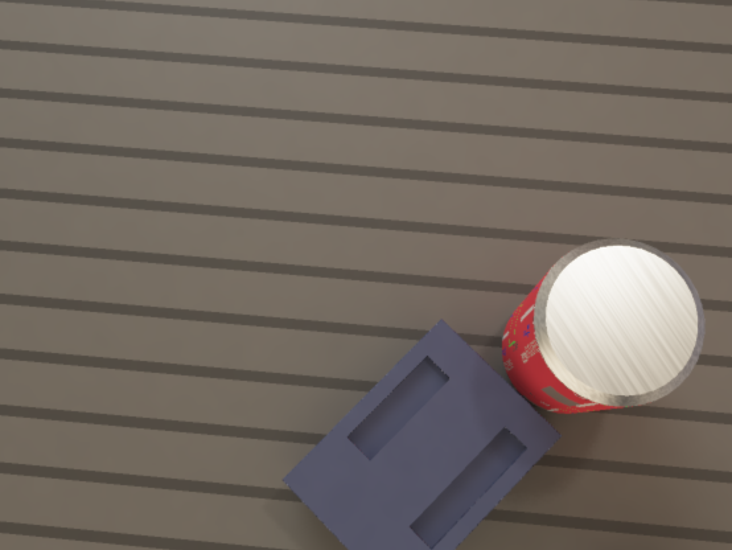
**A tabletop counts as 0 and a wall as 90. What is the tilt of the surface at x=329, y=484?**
0 deg.

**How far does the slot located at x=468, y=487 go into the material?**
0.6cm.

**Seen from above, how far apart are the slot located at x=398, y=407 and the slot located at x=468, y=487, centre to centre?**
4.9cm.

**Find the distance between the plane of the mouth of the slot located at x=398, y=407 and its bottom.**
0.6cm.

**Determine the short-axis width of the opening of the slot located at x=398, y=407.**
1.6cm.

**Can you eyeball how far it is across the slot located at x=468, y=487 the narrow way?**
1.5cm.

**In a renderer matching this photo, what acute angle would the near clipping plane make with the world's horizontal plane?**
12 deg.

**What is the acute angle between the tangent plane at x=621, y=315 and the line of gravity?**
90 deg.

